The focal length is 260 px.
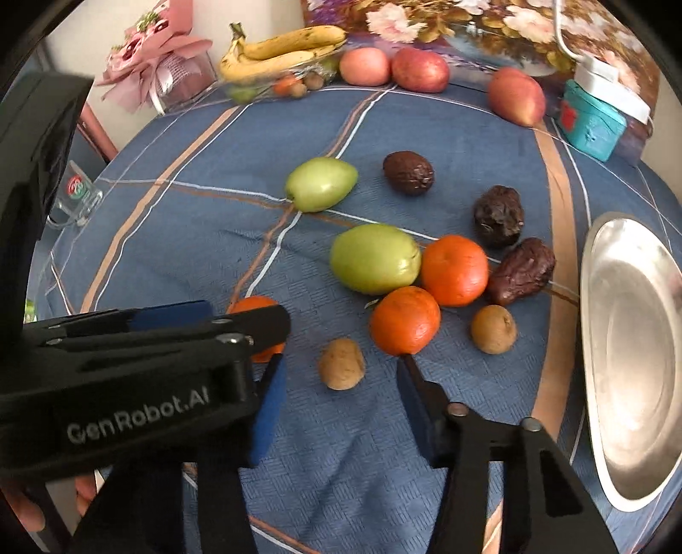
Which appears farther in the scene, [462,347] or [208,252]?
[208,252]

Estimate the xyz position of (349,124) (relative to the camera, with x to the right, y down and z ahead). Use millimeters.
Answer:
(10, -171, 227)

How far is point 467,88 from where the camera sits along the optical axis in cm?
25.7

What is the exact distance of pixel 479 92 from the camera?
0.814 ft

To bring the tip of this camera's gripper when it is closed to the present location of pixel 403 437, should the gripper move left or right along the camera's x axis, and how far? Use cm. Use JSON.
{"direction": "right", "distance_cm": 3.1}

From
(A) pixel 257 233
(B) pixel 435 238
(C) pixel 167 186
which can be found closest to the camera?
(B) pixel 435 238

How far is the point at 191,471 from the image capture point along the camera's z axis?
11.7 centimetres

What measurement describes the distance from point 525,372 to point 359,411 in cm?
9.6

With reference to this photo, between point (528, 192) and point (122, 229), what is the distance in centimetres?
43.1

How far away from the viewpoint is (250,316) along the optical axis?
0.324 feet

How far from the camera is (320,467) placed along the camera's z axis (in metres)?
0.113

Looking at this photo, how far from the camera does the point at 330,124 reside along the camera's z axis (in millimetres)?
233

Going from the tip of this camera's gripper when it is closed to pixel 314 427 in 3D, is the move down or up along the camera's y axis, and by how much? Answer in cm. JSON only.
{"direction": "down", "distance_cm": 3.4}

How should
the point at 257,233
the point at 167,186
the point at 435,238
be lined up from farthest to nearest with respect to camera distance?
the point at 167,186, the point at 257,233, the point at 435,238

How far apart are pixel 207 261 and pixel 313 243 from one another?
8.5cm

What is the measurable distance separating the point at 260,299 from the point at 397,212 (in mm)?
108

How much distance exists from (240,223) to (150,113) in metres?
0.648

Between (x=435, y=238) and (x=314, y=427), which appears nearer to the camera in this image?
(x=314, y=427)

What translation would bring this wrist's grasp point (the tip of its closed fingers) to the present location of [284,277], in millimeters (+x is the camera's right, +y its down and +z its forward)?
(-36, -46, 36)

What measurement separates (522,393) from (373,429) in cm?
8.6

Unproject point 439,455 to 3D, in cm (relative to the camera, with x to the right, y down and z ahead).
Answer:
(2.9, 4.7, 6.1)

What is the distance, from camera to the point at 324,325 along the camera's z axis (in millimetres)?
147

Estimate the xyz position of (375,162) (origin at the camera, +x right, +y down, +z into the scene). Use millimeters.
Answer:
(30, -108, 197)

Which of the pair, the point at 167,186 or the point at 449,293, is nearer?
the point at 449,293

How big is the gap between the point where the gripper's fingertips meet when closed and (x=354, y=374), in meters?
0.012

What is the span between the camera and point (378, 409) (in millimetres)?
123

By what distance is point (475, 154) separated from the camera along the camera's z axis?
0.602 feet
